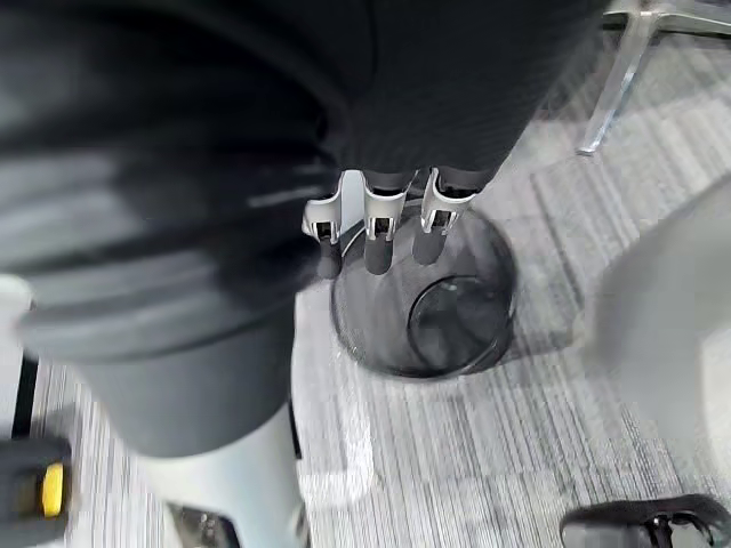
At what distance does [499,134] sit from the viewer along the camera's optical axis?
0.08 m

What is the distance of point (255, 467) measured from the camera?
0.207ft

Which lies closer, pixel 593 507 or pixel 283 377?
pixel 283 377

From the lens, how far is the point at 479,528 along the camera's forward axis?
1.685 ft

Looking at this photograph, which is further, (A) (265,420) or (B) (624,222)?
(B) (624,222)

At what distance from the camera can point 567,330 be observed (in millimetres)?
522

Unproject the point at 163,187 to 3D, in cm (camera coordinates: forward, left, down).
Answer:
(4.4, 2.5, -1.3)

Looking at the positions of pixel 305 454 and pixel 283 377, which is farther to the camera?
pixel 305 454

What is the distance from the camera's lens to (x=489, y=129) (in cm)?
7.7

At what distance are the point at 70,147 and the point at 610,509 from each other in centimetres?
63.8

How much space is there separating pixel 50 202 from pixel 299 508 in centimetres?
7.3

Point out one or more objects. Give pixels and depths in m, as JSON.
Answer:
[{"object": "small dark round bin", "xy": [457, 325], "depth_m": 0.601}]

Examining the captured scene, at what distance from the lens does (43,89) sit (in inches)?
1.37

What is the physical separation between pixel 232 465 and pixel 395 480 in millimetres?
614

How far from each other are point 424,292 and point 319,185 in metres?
0.59

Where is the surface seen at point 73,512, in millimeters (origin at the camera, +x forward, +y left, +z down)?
(969, 807, 646)

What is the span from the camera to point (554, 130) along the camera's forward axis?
23.50 inches

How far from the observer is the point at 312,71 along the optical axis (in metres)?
0.05
